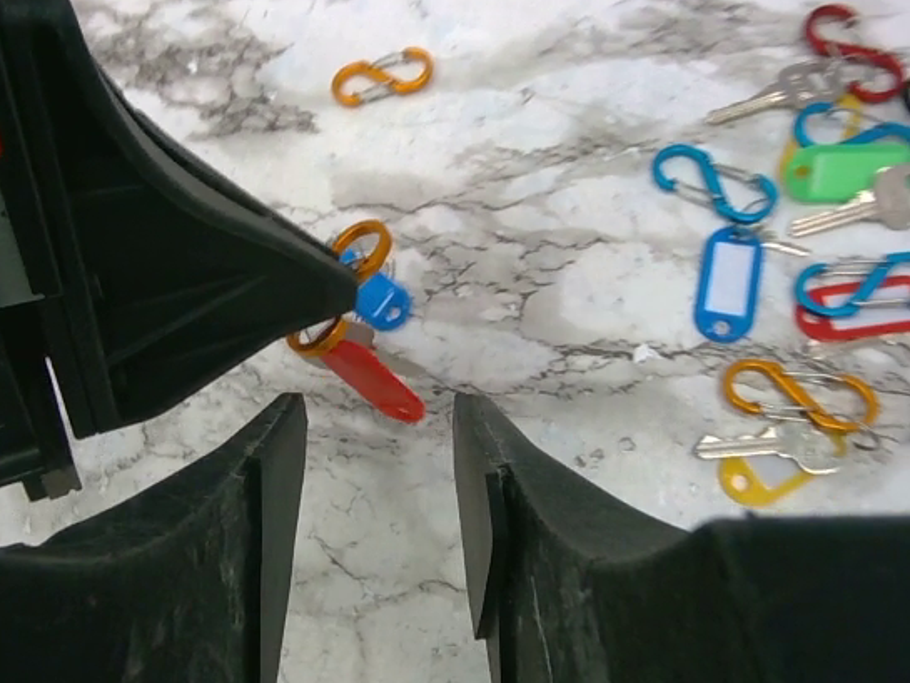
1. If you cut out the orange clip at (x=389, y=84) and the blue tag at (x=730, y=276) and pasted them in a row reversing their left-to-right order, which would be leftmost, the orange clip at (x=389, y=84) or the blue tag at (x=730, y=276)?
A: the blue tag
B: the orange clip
A: the blue tag
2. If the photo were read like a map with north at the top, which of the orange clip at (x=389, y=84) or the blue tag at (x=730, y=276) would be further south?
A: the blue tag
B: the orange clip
A: the blue tag
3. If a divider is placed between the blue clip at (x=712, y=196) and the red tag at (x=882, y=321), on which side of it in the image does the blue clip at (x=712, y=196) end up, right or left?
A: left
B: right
A: left
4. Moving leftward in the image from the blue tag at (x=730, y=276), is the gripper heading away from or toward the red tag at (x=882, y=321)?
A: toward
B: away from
B: away from
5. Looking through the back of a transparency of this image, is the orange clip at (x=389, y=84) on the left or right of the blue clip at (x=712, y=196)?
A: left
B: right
B: right
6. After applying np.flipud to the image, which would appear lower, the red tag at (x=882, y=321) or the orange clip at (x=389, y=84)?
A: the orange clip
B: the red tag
A: the orange clip
